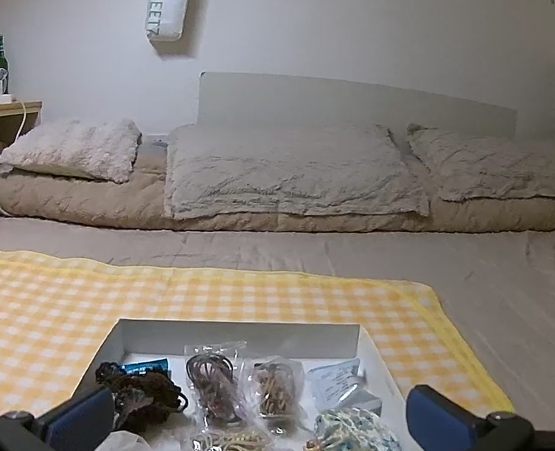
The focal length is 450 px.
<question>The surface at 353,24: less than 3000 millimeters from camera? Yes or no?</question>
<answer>yes</answer>
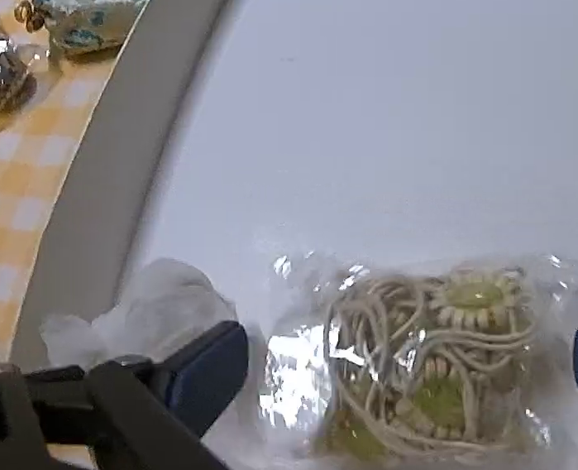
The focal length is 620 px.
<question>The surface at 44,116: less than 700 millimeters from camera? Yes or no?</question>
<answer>yes</answer>
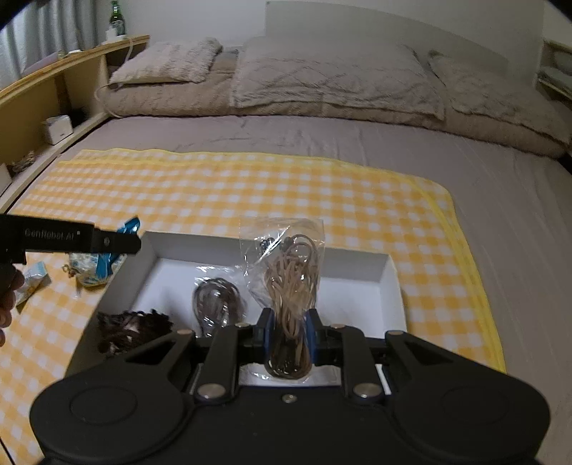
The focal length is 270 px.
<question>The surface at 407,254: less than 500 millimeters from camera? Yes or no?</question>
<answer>yes</answer>
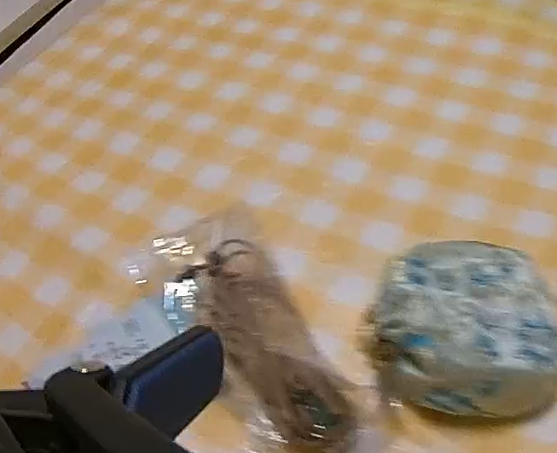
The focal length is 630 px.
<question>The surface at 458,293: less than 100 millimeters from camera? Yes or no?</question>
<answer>no</answer>
